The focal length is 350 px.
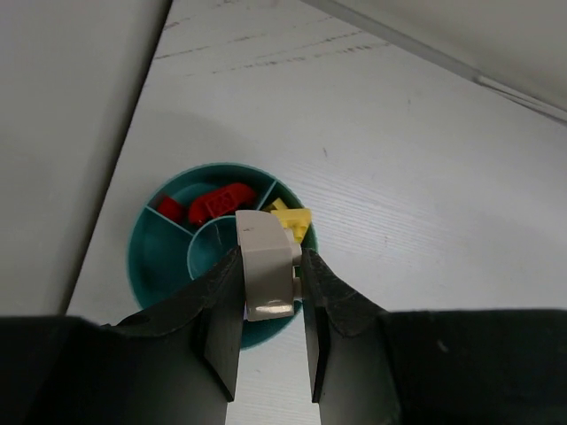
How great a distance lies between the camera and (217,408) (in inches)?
3.46

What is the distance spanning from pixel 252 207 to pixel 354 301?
22.2cm

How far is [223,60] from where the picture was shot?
37.2 centimetres

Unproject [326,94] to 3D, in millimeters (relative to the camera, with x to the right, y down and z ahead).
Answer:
(47, -143, 402)

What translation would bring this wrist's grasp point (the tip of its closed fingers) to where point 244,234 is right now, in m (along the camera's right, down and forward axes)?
(-0.012, -0.009, -0.002)

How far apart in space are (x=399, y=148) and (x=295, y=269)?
0.33 metres

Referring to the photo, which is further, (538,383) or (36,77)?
(36,77)

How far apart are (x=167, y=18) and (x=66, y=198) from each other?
21.2cm

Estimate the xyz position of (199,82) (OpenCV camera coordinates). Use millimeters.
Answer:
(-91, -142, 365)

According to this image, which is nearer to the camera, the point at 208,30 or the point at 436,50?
the point at 208,30

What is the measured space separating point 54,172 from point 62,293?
0.12 m

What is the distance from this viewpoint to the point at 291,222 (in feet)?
0.89

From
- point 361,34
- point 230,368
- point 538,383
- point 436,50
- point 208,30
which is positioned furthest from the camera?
point 436,50

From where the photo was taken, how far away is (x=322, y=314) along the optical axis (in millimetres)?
77

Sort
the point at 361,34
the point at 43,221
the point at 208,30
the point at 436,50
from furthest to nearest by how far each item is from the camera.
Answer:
the point at 436,50 > the point at 361,34 > the point at 208,30 > the point at 43,221

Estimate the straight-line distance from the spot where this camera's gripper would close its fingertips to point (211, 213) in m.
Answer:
0.16

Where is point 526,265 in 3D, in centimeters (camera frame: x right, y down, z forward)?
(32.8, 6.5, 46.8)

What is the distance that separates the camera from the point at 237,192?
1.004 feet

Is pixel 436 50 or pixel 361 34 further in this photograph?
pixel 436 50

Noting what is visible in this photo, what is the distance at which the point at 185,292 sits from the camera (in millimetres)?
94

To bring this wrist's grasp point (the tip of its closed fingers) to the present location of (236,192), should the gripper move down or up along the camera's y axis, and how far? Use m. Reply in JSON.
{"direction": "up", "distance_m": 0.038}

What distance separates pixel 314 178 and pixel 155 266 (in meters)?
0.19

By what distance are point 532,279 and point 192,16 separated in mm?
540

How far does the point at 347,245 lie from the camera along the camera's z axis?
400 mm

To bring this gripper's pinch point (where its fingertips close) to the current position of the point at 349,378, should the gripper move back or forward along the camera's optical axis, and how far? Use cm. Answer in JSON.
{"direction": "back", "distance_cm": 9.7}

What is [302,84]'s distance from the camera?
395mm

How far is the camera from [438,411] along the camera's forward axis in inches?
1.13
